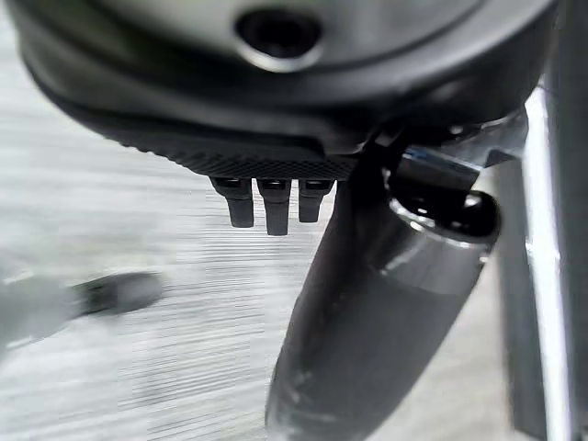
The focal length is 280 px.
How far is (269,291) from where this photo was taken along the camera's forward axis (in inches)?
23.29

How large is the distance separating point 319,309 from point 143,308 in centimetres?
52.7

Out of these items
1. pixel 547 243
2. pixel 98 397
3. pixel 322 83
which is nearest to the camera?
pixel 322 83

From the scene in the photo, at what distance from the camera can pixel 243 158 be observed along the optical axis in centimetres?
7.3

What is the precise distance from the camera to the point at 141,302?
47.9 cm

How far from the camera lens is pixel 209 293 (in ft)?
1.784

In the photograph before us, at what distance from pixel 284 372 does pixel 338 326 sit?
25 mm

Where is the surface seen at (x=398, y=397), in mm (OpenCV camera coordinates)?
(21, 38, 64)

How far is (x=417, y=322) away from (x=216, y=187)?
104 mm

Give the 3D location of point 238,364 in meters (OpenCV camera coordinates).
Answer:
(-0.138, 0.267, 0.560)

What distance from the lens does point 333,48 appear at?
0.044m

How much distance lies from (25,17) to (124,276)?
506mm

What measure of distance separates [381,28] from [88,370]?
24.23 inches

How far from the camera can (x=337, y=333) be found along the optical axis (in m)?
0.062

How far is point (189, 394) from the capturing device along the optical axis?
52.2 cm

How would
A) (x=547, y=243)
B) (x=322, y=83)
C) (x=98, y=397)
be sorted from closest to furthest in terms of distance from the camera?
(x=322, y=83) < (x=98, y=397) < (x=547, y=243)

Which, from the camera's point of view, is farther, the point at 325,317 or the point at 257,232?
the point at 257,232

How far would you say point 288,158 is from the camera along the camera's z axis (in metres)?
0.071

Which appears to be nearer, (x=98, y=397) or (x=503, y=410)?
(x=98, y=397)

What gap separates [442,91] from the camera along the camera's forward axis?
1.82 inches

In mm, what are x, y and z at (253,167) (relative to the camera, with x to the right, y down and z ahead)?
(-16, -18, 80)

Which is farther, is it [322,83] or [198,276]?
[198,276]

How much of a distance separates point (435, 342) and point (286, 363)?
0.038 m
